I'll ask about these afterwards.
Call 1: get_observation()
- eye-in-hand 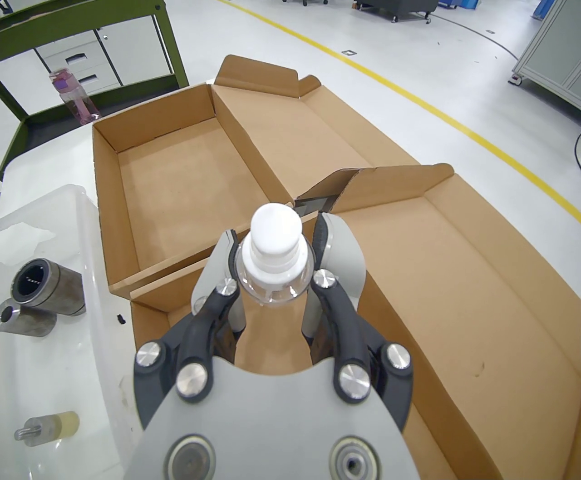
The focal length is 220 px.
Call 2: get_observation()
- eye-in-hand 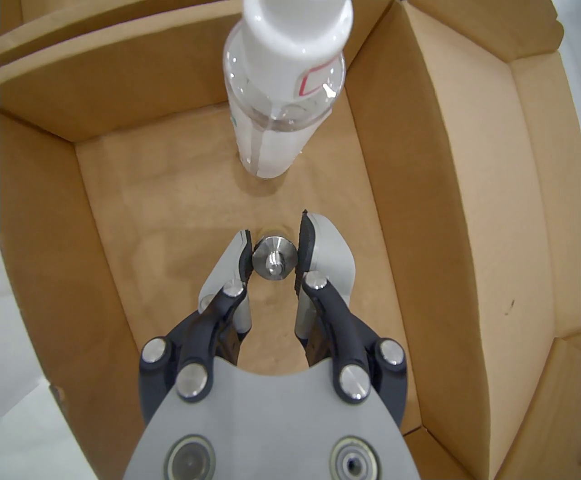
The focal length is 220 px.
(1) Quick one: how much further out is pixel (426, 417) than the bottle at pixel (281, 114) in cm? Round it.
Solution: Just about 11 cm.
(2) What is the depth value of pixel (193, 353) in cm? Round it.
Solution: Somewhere near 6 cm.
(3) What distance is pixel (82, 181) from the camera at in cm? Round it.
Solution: Looks like 15 cm.
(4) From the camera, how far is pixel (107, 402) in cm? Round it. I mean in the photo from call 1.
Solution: Around 14 cm.
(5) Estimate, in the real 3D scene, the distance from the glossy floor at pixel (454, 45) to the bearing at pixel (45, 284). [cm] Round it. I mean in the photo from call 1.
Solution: roughly 367 cm
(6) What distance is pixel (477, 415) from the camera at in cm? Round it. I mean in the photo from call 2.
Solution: It's 13 cm away.
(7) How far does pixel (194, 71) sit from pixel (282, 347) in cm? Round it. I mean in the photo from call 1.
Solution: About 241 cm.
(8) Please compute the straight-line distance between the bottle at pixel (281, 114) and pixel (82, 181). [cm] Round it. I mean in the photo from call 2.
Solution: Just about 16 cm.
